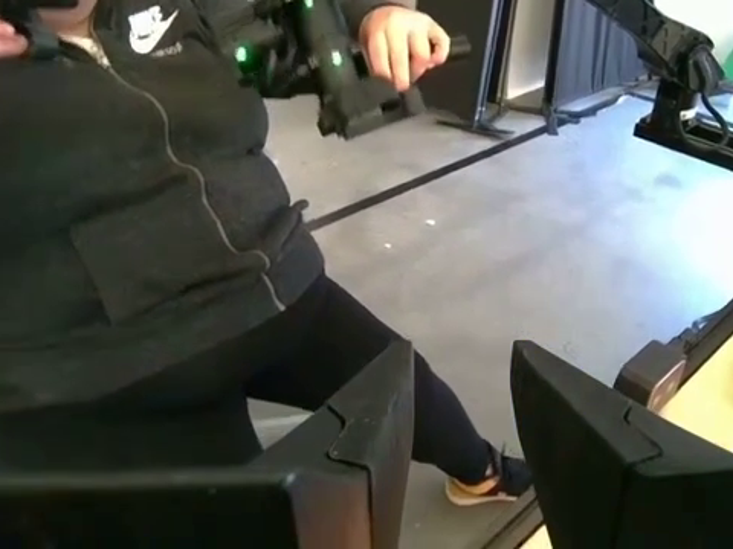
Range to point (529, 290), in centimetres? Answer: Approximately 167.2 cm.
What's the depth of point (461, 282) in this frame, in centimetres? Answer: It's 173.0 cm away.
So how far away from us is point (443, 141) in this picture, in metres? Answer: The camera is 2.606 m from point (443, 141).
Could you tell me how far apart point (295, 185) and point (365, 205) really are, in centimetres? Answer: approx 39.8 cm
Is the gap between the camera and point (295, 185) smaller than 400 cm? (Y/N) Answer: Y
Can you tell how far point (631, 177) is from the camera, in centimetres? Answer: It's about 219.2 cm away.
